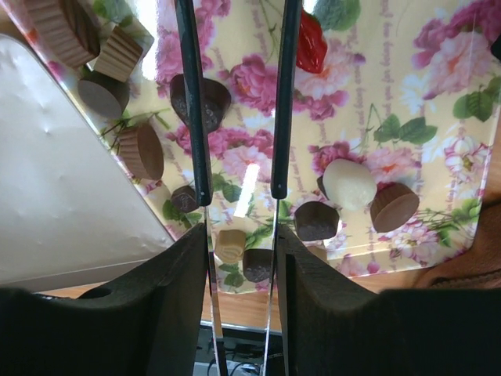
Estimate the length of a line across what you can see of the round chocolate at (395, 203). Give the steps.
True span ≈ 3.4 cm
Endpoints: (373, 226), (410, 189)
Span in pixels = √((410 − 373)² + (226 − 189)²) = 52 px
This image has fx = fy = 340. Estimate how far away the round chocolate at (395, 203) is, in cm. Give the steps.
Distance = focal length × true span ÷ span in pixels = 340 × 3.4 ÷ 52 = 22.2 cm
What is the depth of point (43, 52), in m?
0.16
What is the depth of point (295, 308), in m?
0.08
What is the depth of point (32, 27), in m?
0.15
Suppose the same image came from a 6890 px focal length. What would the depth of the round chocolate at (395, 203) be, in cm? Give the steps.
Distance = focal length × true span ÷ span in pixels = 6890 × 3.4 ÷ 52 = 450.5 cm
